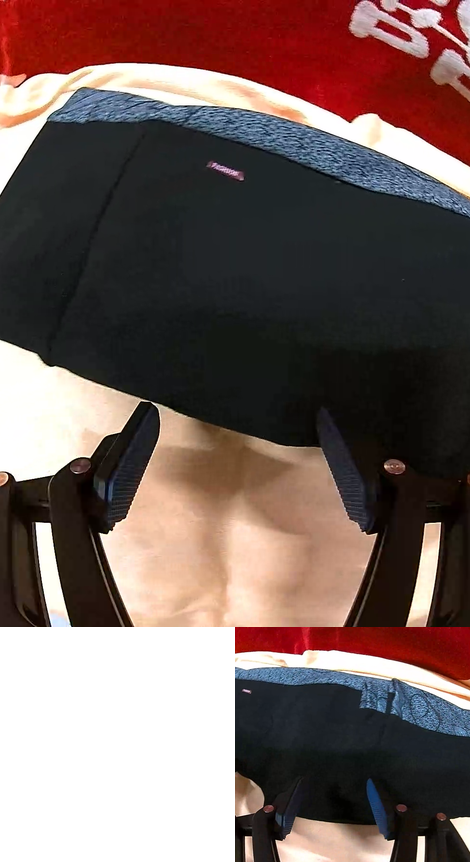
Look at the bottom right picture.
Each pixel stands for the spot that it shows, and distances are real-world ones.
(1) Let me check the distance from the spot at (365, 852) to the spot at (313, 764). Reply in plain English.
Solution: Best guess: 13.7 centimetres.
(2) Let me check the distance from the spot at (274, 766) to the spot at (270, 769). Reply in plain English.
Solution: Best guess: 0.9 centimetres.
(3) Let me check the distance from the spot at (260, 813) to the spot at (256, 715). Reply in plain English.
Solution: Best guess: 20.0 centimetres.
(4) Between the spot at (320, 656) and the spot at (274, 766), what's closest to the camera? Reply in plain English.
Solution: The nearer one is the spot at (274, 766).
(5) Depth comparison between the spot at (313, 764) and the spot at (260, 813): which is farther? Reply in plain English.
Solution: The spot at (313, 764) is more distant.
